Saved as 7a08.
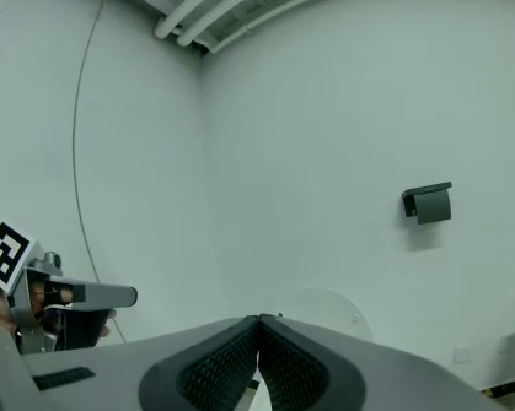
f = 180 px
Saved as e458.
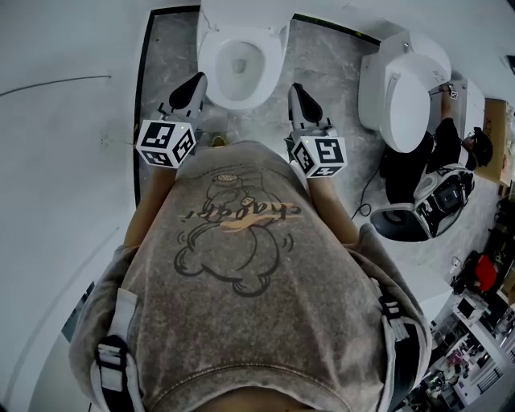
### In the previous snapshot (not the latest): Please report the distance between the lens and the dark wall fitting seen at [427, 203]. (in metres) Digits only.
0.522

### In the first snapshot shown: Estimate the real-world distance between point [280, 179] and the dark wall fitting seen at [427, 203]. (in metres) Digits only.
0.664

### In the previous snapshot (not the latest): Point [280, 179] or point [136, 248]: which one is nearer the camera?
point [136, 248]

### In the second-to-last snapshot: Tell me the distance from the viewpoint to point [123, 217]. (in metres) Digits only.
0.733

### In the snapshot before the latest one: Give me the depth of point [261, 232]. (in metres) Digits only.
1.001

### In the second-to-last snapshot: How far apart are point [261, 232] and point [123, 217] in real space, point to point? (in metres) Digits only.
0.686

